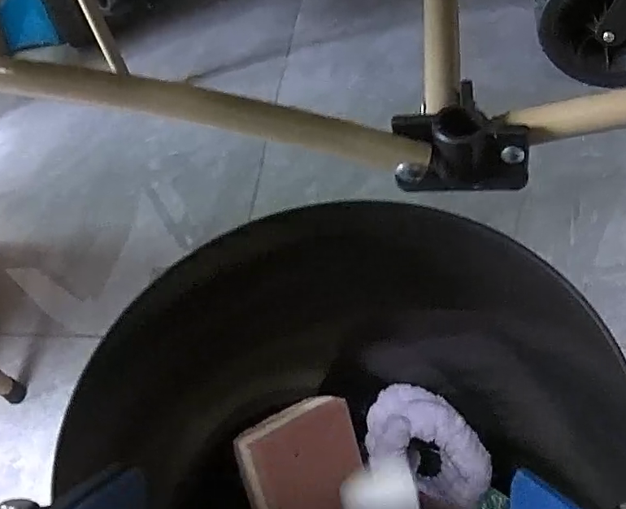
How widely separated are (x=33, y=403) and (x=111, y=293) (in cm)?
13.9

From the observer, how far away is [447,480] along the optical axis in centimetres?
34.8

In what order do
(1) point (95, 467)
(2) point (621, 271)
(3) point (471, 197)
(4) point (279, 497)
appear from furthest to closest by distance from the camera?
(3) point (471, 197) > (2) point (621, 271) > (4) point (279, 497) > (1) point (95, 467)

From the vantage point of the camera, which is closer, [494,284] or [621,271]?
[494,284]

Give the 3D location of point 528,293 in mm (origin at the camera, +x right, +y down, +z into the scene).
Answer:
(88, 15, 238)

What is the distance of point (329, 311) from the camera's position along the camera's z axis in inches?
12.55

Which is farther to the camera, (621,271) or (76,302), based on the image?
(76,302)

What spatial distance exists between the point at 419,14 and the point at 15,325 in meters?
0.654

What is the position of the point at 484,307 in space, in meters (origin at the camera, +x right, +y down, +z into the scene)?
(0.079, 0.024, 0.272)

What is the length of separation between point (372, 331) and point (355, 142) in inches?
6.08

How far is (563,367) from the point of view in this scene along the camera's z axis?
9.53 inches

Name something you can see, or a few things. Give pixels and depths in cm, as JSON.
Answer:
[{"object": "round black bin", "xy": [353, 326], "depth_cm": 33.6}]

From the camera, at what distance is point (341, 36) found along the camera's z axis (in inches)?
31.06

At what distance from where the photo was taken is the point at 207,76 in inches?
30.91

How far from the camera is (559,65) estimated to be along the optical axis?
653 mm

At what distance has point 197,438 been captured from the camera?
30.8 cm

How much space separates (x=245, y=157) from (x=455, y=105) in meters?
0.485

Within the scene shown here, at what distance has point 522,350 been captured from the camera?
0.271 m
